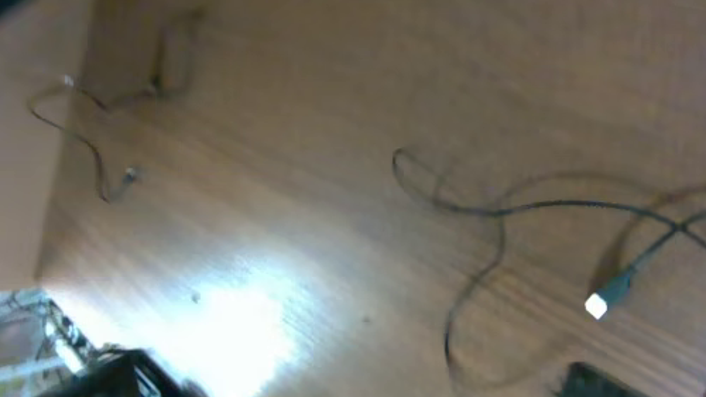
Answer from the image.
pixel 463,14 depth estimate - 42.0 centimetres.
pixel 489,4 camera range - 40.7 centimetres.
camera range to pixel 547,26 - 37.8 centimetres.
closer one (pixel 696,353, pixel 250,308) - Pixel 696,353.
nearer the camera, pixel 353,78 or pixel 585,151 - Pixel 585,151.
